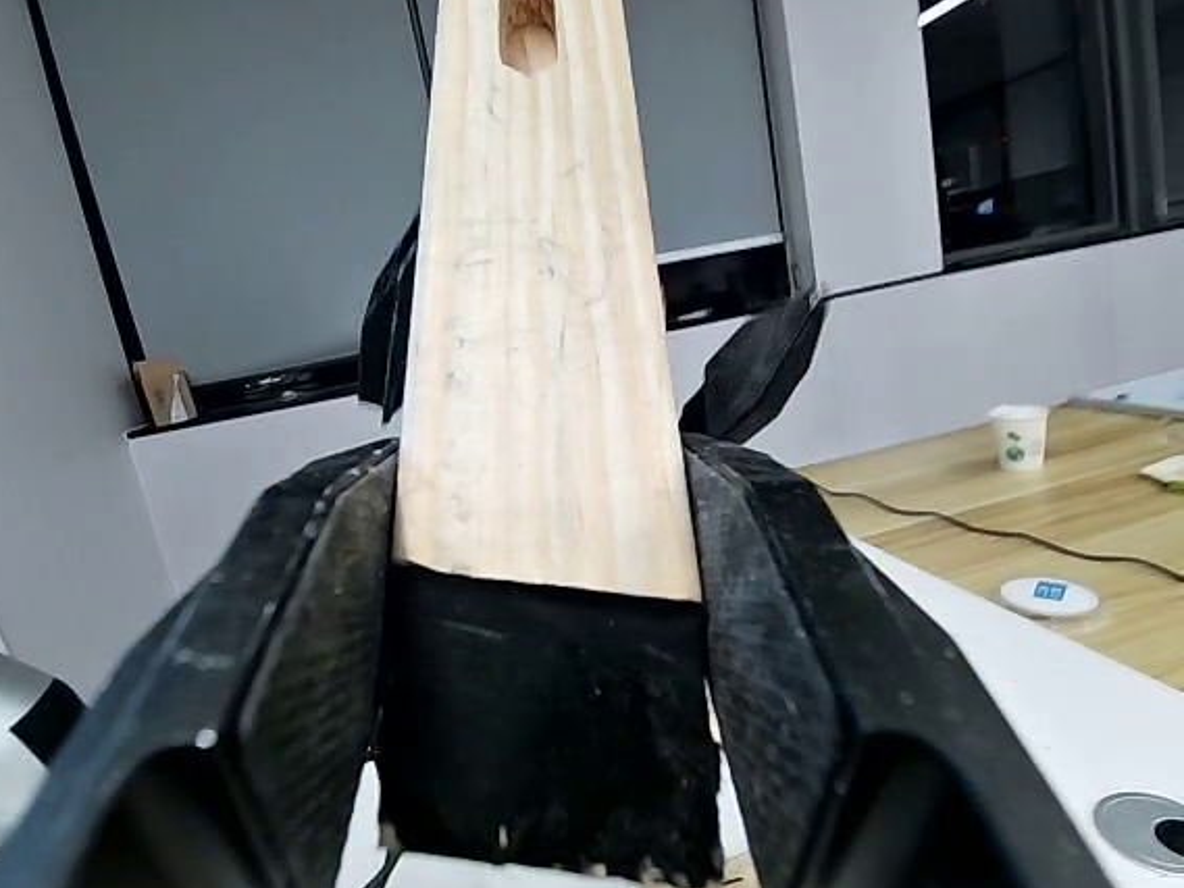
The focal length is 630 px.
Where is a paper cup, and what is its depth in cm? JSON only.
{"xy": [1020, 425], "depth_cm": 92.9}
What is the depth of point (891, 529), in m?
0.829
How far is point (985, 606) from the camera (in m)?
0.606
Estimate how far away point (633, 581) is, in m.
0.081
